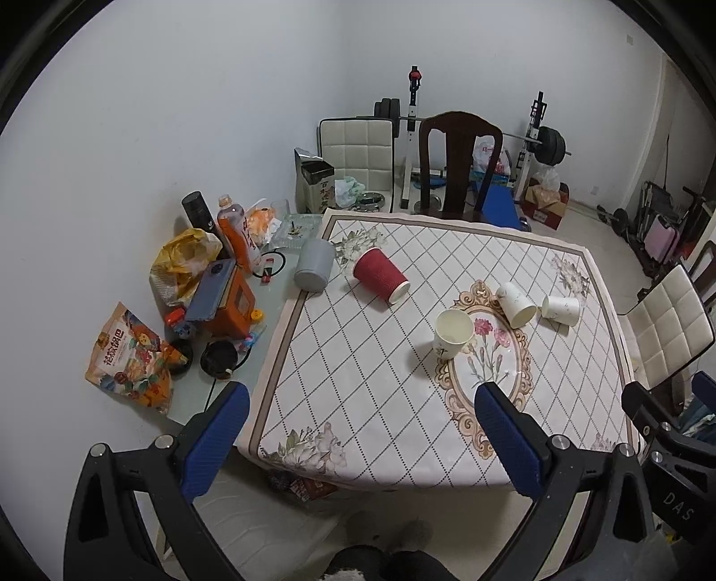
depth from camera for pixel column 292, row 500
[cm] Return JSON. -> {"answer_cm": 58.2}
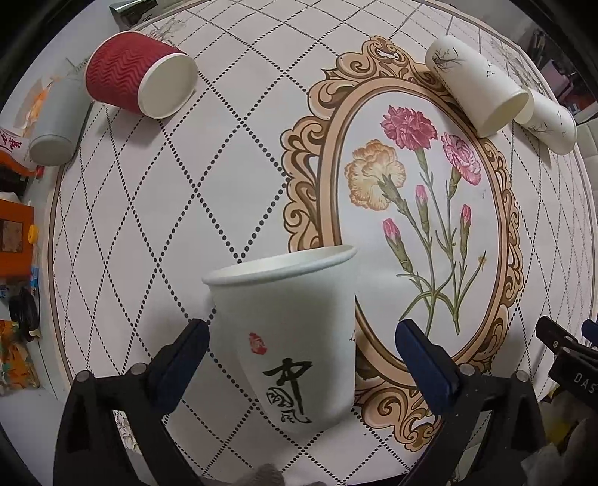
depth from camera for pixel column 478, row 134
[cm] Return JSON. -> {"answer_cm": 13.9}
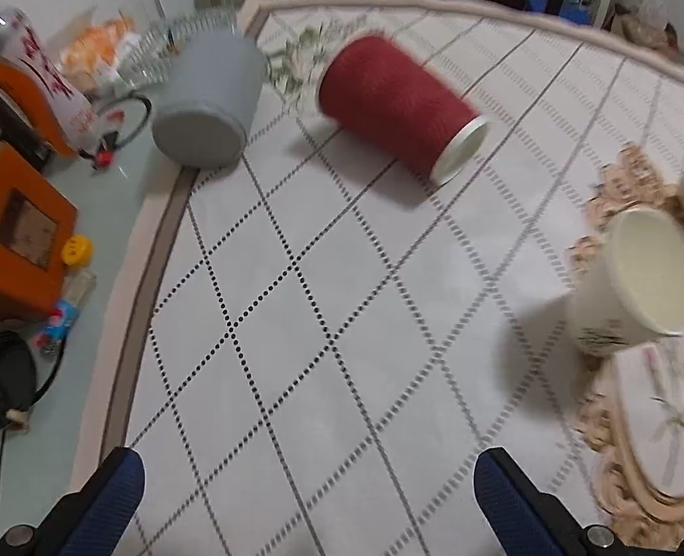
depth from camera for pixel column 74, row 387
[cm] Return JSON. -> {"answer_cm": 25.8}
